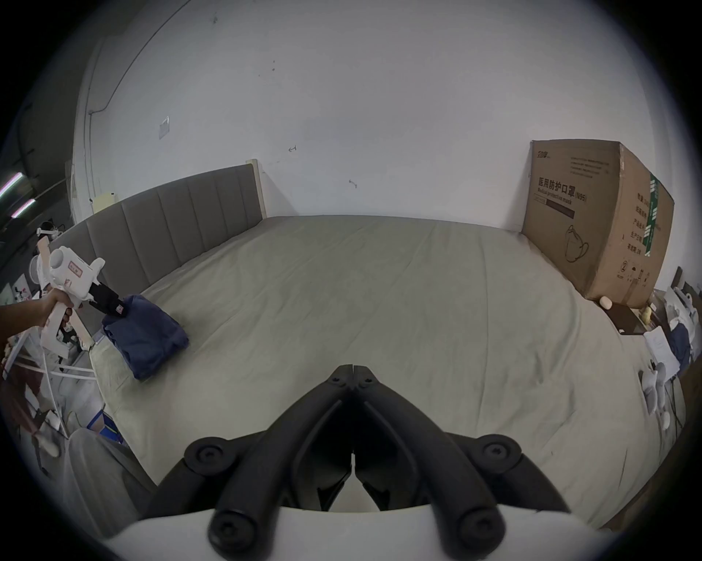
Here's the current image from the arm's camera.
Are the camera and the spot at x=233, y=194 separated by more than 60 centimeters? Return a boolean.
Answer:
True
